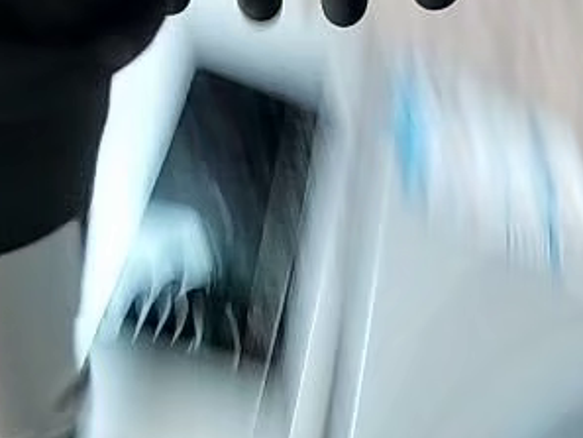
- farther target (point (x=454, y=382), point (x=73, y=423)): point (x=454, y=382)
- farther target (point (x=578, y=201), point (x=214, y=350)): point (x=578, y=201)
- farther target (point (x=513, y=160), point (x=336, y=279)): point (x=513, y=160)
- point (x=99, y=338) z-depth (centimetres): 24.3
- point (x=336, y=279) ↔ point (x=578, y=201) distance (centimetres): 16.7
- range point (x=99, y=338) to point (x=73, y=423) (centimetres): 15.8
